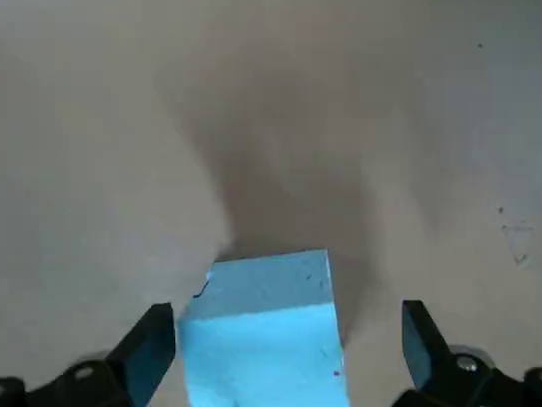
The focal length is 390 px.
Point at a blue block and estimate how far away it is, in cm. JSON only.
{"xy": [261, 342], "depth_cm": 13.8}
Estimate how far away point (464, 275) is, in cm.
19.6
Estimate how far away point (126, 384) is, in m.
0.107
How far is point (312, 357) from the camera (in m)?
0.138
